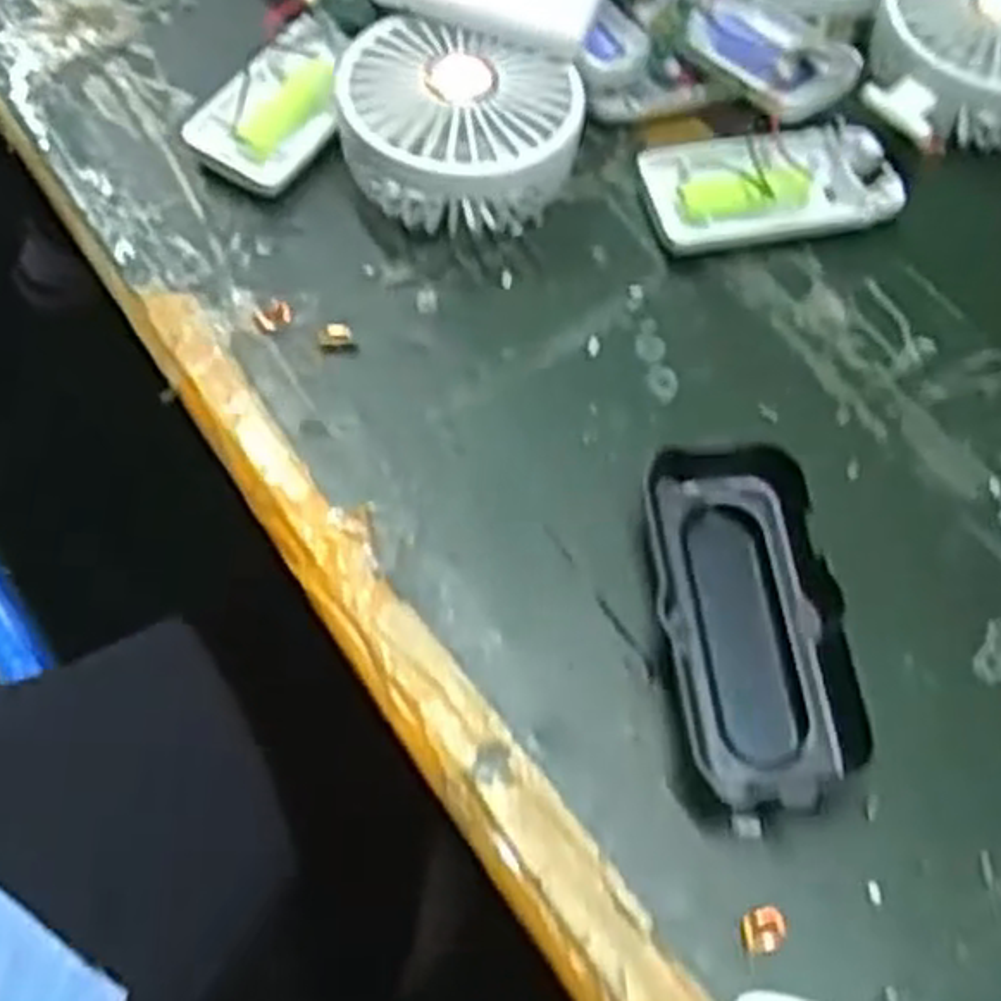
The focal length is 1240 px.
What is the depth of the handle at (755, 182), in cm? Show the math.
Endpoints: (645, 206), (896, 168)
Real size ≈ 9.5 cm
Size in the image = √((896 - 645)² + (206 - 168)²) = 254 px
Distance = focal length × real size / size in the image = 1240 × 9.5 / 254 = 46.4 cm
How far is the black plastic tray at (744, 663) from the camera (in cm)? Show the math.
Endpoints: (666, 447), (757, 833)
Real size ≈ 11.8 cm
Size in the image = √((757 - 666)² + (833 - 447)²) = 397 px
Distance = focal length × real size / size in the image = 1240 × 11.8 / 397 = 36.9 cm
